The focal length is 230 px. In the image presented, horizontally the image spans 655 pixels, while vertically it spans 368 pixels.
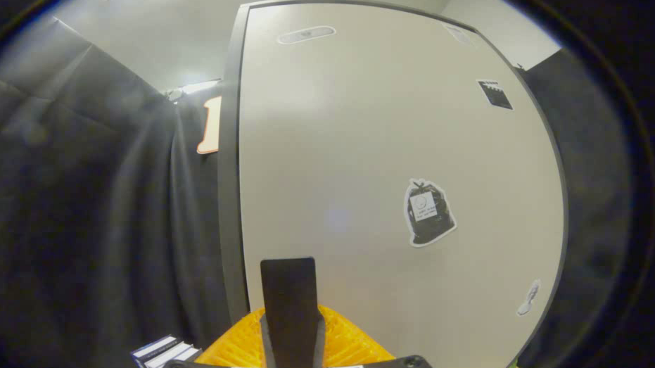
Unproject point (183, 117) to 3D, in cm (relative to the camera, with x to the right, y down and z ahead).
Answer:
(-61.7, -36.9, 84.8)

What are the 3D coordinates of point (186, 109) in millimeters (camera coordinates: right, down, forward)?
(-613, -416, 858)

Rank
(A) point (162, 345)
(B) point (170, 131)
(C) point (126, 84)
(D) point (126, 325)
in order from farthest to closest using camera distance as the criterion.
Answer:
(B) point (170, 131), (C) point (126, 84), (D) point (126, 325), (A) point (162, 345)

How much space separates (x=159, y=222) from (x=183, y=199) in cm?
14.4

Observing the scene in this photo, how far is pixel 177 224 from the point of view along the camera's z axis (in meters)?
0.720

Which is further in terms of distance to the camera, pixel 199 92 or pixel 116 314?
pixel 199 92

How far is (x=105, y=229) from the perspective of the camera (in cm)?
43.2

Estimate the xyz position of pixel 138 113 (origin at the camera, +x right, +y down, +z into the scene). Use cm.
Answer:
(-68.4, -34.3, 61.7)

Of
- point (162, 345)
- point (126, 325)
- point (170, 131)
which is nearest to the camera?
point (162, 345)

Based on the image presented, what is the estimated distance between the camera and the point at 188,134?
0.808 meters

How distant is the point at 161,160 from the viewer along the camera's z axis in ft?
2.471

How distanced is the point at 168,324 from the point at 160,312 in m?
0.067

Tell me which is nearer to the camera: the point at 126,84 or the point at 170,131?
the point at 126,84

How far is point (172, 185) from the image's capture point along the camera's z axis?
0.765 metres

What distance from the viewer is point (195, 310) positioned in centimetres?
63.0

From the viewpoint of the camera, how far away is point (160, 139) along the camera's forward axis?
0.755 metres

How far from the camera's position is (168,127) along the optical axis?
2.680ft

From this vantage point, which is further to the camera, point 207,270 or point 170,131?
point 170,131

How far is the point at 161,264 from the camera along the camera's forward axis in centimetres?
63.1

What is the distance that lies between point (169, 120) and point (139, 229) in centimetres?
57.2

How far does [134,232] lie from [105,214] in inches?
5.39

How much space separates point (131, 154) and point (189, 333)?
0.806m

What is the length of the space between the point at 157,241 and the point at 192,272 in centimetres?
18.8
